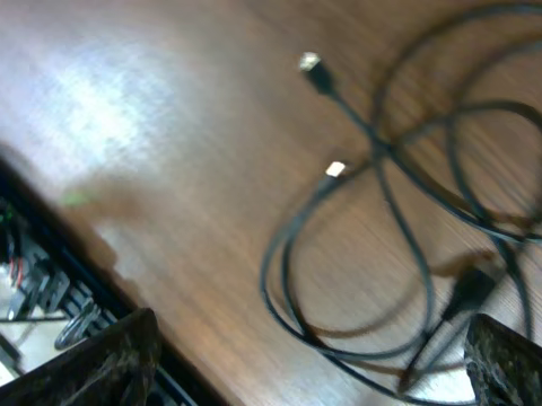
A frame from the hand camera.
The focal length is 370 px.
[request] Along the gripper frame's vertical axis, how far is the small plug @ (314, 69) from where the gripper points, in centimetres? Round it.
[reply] 5 up
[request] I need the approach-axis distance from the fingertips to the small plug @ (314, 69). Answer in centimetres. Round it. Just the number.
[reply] 21
